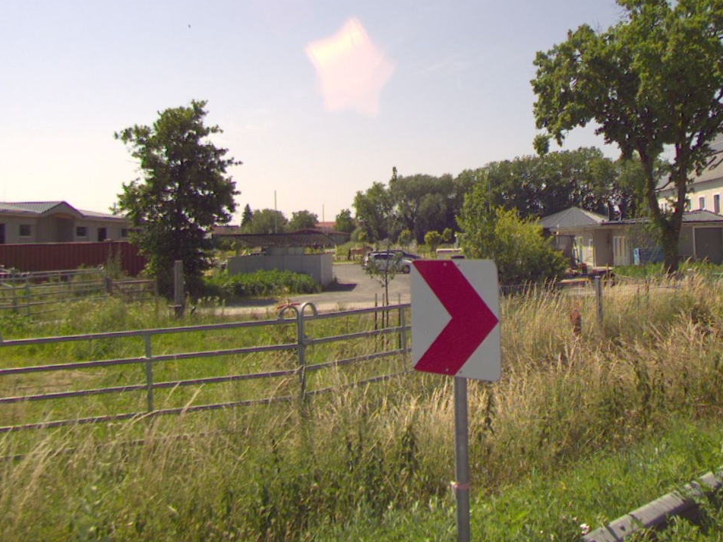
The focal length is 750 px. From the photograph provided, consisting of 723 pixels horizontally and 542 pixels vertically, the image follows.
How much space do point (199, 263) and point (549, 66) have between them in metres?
20.9

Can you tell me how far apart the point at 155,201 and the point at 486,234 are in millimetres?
16010

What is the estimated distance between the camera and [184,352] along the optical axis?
18.2 m

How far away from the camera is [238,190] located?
3520 cm

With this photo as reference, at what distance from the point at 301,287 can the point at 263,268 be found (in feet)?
14.0

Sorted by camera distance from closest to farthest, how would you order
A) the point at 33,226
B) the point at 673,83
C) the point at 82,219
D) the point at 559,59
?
the point at 673,83
the point at 559,59
the point at 33,226
the point at 82,219

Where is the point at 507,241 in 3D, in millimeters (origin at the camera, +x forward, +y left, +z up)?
(28132, -5505, 1095)

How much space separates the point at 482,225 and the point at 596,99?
17.1m

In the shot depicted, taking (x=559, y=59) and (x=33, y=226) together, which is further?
(x=33, y=226)

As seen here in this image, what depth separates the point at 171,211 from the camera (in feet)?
111

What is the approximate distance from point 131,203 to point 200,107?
540cm

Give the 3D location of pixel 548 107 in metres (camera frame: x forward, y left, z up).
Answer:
(38.52, -9.80, 8.23)

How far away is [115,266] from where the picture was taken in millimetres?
32021

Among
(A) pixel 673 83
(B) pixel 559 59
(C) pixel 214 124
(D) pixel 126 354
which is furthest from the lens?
(B) pixel 559 59

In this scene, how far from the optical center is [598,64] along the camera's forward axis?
35659 millimetres

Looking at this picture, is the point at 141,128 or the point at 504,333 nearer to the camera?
the point at 504,333

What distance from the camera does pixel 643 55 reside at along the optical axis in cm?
3309

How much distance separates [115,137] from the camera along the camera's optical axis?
33.8 metres

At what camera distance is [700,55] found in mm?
35836

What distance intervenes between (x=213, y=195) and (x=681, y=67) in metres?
24.9

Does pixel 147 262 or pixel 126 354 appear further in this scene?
pixel 147 262

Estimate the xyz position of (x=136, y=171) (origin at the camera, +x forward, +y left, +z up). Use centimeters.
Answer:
(3325, 985, 423)

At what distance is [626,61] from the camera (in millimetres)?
37948
